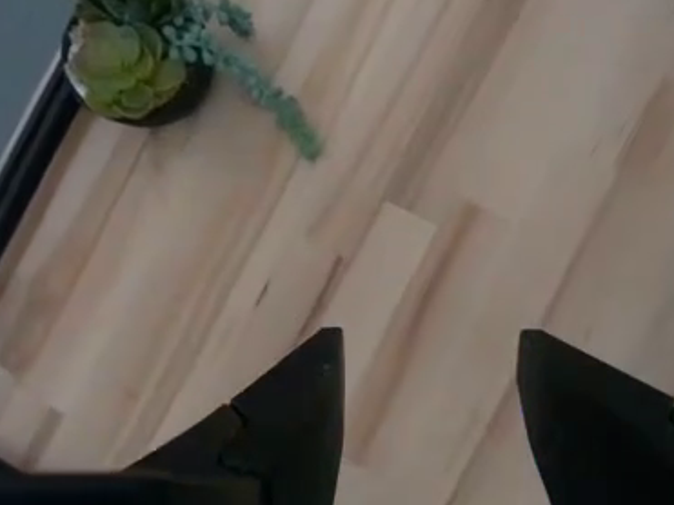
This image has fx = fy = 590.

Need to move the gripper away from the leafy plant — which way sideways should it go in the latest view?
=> right
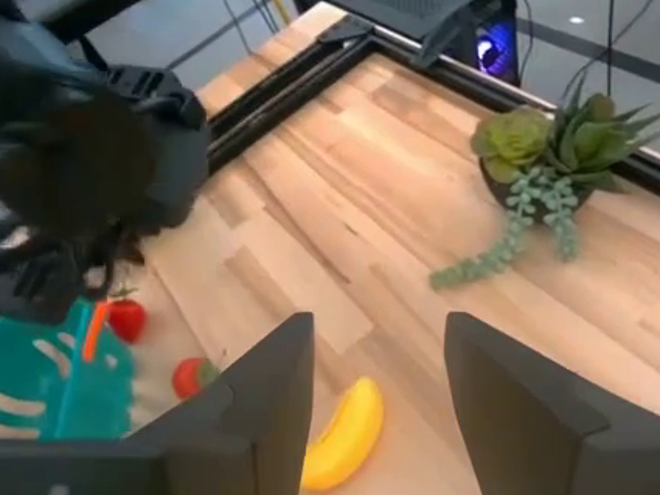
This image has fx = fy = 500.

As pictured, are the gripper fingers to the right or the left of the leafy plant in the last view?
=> left
